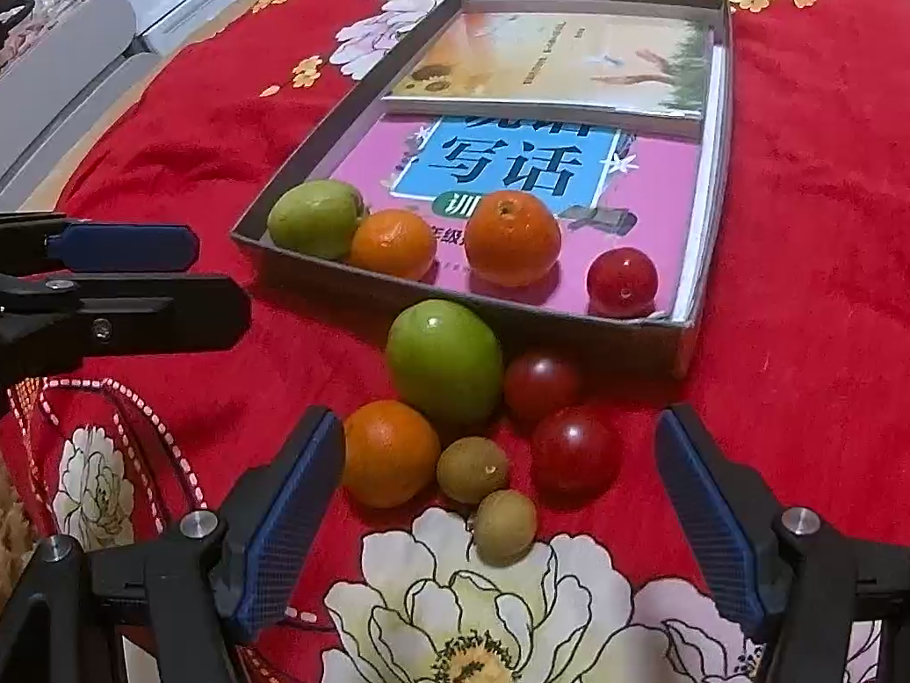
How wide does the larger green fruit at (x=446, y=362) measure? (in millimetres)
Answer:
I'd put it at 44 millimetres.
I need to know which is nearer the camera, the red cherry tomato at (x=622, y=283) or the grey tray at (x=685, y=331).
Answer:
The grey tray, I think.
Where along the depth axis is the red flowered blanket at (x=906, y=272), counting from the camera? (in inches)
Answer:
Its depth is about 8.0 inches.
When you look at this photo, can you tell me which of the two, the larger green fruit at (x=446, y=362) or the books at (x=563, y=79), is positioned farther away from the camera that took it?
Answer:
That's the books.
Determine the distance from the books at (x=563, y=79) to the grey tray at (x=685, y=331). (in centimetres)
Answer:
Somewhere around 21.0 centimetres.
